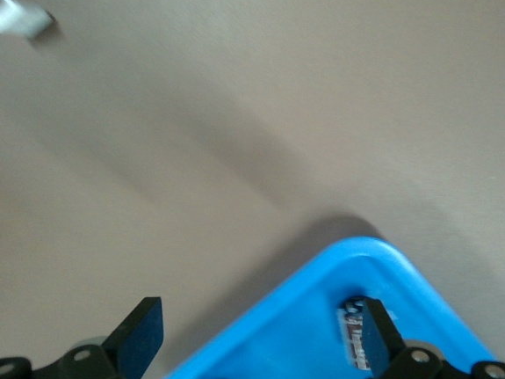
> What's the fingertip-to-target distance if the target is the white curved plastic clip?
Estimated at 24.9 cm.
